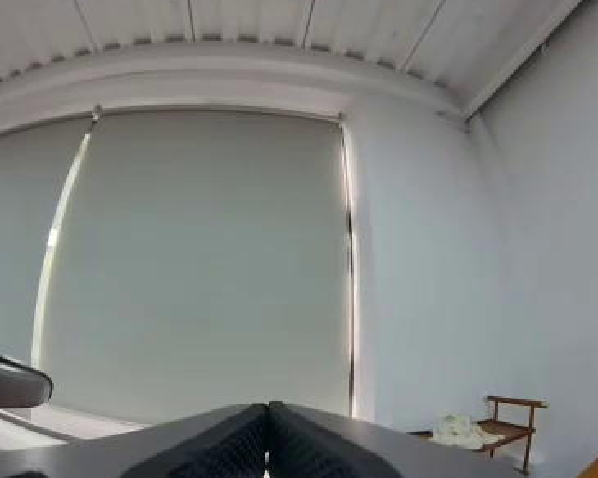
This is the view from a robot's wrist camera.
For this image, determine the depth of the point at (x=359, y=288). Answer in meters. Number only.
1.45
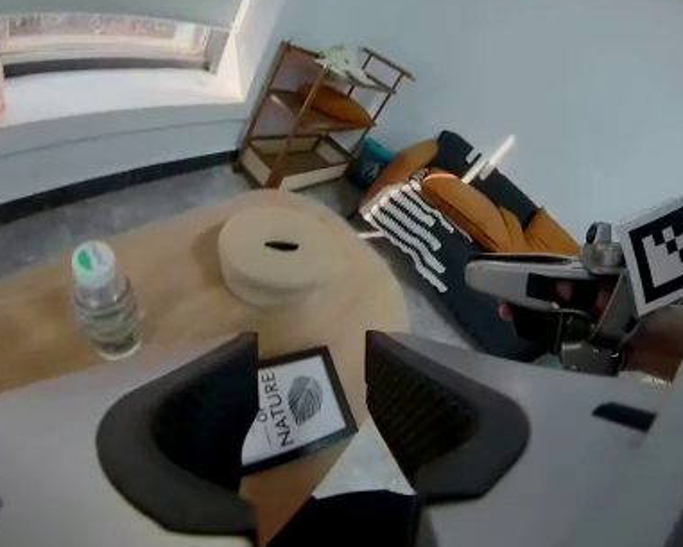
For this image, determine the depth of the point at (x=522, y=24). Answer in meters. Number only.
1.13
